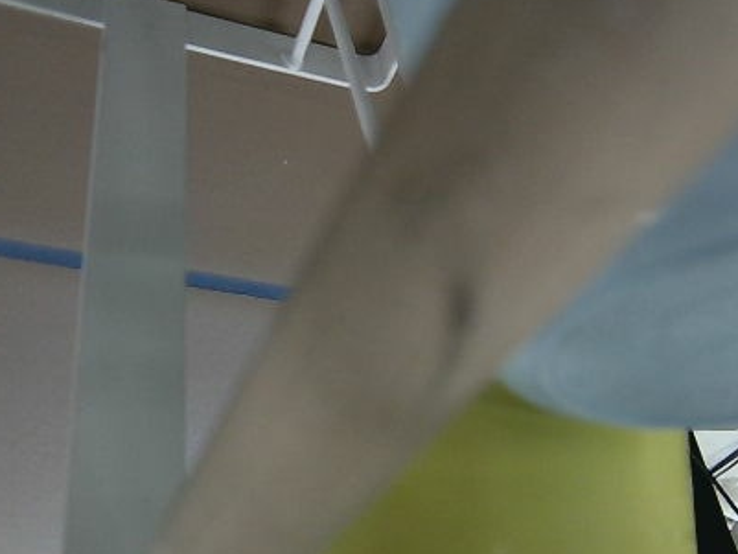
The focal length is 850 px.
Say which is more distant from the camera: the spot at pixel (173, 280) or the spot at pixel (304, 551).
the spot at pixel (173, 280)

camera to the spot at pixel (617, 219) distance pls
approximately 2in

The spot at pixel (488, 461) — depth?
approximately 4in

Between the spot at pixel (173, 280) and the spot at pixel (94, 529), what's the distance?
approximately 2in

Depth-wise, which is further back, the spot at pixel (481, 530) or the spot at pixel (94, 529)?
the spot at pixel (94, 529)

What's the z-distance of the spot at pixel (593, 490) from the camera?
approximately 4in

